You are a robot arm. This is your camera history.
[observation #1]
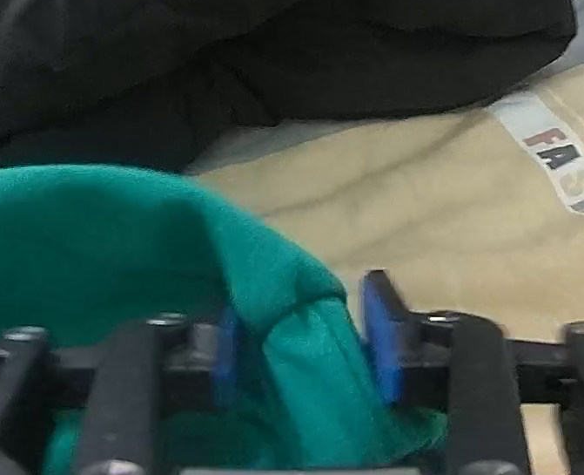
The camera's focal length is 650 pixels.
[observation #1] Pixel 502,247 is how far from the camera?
8.9 inches

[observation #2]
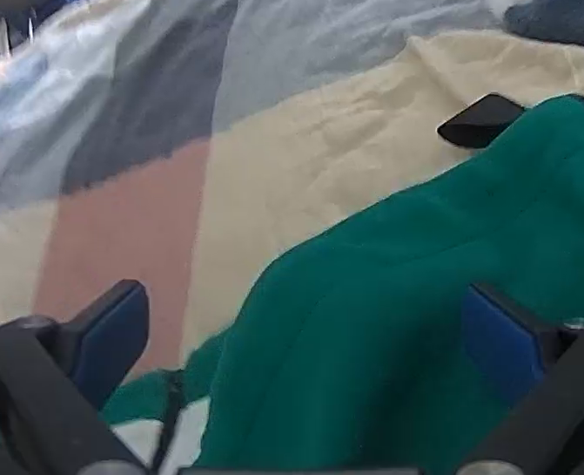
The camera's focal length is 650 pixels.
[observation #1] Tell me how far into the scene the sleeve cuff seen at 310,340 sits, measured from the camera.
4.7 inches

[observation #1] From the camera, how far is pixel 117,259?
5.8 inches

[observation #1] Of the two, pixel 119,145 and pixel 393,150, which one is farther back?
pixel 393,150

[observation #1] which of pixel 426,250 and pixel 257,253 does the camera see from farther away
pixel 426,250

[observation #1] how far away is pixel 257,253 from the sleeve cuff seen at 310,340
0.8 inches

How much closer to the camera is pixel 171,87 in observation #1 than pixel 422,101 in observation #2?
4.5 inches

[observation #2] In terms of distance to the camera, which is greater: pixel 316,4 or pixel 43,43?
pixel 43,43

